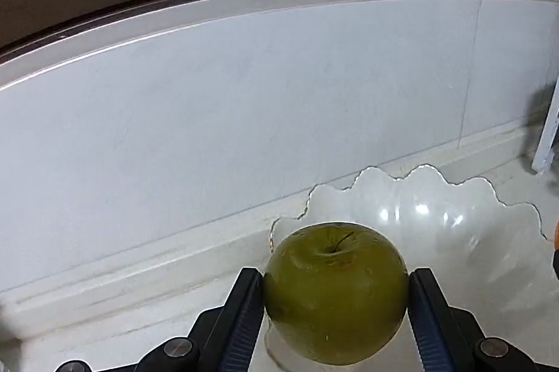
Which way should the white scalloped bowl at [486, 249] slide to reach the nearer side edge of the photo, right or left?
[A] left
[B] right
Answer: B
In photo terms, if a rope tied to the white scalloped bowl at [486, 249] is pulled rightwards, does the white scalloped bowl at [486, 249] move away from the centre or toward the centre?
[A] toward the centre
[B] away from the centre
Answer: B
